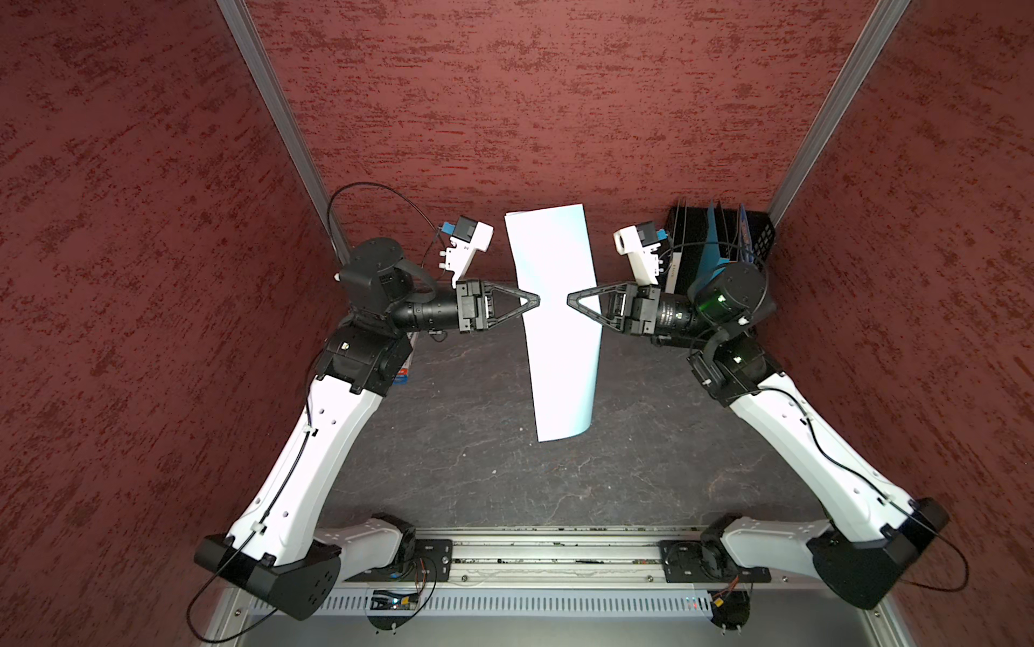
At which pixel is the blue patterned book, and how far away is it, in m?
(745, 241), 0.911 m
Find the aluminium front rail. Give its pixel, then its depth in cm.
(492, 573), 74.4 cm
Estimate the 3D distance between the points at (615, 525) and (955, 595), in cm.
53.1
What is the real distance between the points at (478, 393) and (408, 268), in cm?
61.9
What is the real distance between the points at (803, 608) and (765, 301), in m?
0.677
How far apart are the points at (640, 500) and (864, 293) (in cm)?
61.9
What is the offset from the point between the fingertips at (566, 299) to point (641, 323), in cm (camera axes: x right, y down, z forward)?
8.6, 3.1, -3.8
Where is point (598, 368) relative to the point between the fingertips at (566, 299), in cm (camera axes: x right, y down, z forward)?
4.5, 9.2, 1.9
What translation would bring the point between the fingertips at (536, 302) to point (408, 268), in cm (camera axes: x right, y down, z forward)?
-14.1, -3.3, -9.2
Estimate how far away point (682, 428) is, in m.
0.935
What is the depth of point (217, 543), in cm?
37.2
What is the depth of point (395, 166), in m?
0.960
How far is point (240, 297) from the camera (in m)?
0.759
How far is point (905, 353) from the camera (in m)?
0.699
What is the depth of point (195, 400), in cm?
65.4
